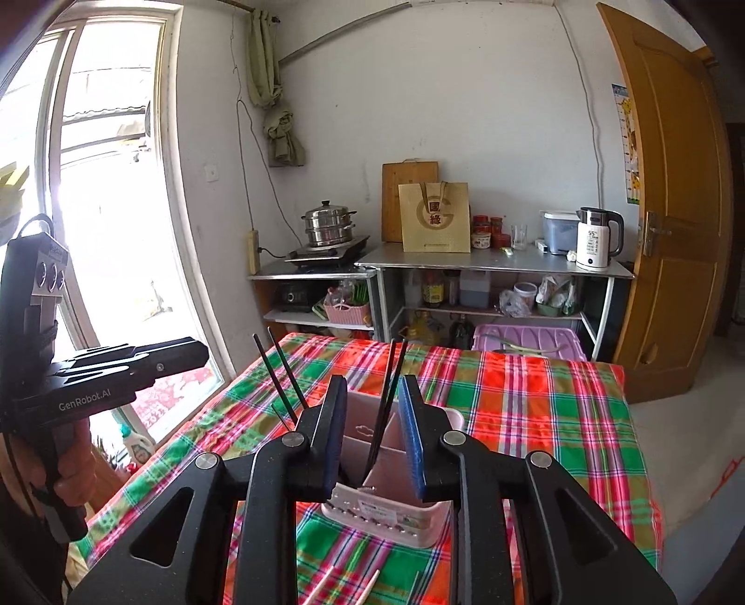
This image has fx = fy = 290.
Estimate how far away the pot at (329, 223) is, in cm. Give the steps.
Physical size ≈ 24.3 cm
Opposite edges: (305, 229), (351, 217)
Apparent size = √((351 - 305)² + (229 - 217)²) = 48 px
Depth = focal length · physical size / apparent size = 290 · 24.3 / 48 = 146.8 cm
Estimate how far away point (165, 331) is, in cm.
264.1
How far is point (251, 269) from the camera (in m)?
1.45
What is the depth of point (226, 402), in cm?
49.3
